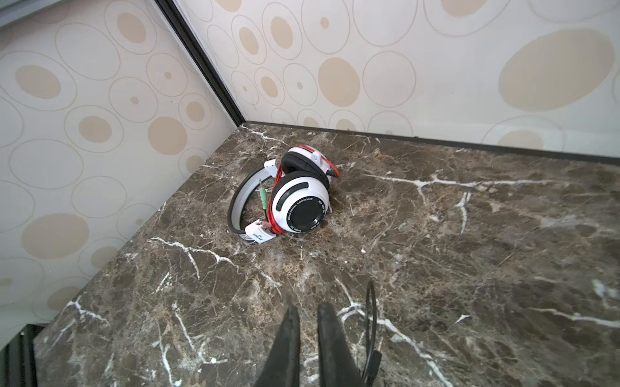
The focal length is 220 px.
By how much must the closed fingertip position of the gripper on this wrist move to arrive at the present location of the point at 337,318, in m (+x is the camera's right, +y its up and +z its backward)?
(0.038, -0.110, -0.197)

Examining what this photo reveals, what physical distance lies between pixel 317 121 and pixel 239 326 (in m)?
0.481

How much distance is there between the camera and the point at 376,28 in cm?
36.8

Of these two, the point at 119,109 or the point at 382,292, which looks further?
the point at 119,109

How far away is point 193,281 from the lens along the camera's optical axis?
1.354 feet

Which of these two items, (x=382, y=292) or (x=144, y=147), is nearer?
(x=382, y=292)

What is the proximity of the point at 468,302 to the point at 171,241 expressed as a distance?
0.565 meters

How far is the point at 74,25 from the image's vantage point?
0.465 metres

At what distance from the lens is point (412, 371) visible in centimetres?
23.6

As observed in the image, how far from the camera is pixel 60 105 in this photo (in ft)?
1.553

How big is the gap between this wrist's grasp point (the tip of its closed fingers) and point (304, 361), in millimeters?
236

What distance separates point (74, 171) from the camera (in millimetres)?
510

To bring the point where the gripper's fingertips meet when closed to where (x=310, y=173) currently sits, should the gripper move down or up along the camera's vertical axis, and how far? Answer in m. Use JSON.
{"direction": "up", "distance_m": 0.077}

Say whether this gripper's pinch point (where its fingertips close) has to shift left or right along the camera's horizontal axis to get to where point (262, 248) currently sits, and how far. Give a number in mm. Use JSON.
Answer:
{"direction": "left", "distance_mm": 87}

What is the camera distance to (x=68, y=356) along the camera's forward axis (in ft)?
1.339

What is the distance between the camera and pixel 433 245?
0.305 metres

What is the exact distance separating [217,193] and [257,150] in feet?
0.516

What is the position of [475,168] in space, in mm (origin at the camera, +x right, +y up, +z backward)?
(270, 34, -353)

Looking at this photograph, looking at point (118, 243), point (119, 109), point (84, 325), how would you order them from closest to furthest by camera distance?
point (84, 325), point (119, 109), point (118, 243)

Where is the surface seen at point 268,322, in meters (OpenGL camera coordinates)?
(-0.060, -0.182, -0.319)

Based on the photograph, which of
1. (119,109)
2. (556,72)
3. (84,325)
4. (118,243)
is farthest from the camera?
(118,243)

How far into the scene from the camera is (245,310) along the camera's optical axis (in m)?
0.342

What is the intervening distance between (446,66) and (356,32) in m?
0.161

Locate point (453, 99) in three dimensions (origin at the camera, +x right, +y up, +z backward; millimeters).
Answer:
(252, 150, -381)

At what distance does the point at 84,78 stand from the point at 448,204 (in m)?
0.784

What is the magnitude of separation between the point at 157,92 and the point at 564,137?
2.874ft

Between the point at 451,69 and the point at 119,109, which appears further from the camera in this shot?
the point at 119,109
